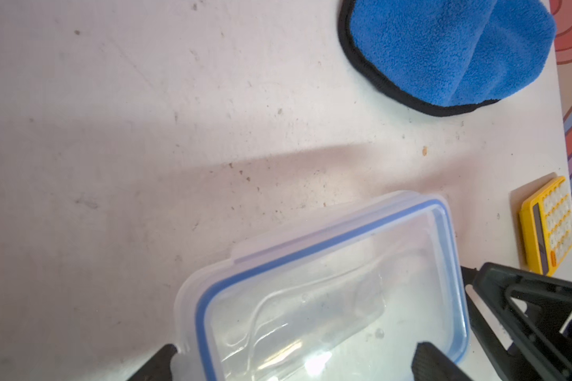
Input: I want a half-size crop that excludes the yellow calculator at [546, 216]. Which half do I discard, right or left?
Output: right
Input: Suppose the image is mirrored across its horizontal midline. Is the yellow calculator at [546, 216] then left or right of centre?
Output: right
